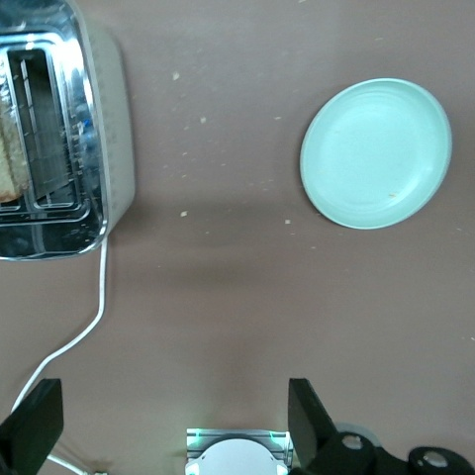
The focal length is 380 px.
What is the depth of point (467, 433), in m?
0.689
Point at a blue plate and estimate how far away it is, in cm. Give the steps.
Position in the image: (377, 143)
Opposite edges: (301, 153), (450, 153)
Apparent size = 450 - 301 = 149 px
Physical size ≈ 20.1 cm
Depth = focal length · physical size / apparent size = 380 · 20.1 / 149 = 51.3 cm
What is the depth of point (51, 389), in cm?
14.0
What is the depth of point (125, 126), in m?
0.464
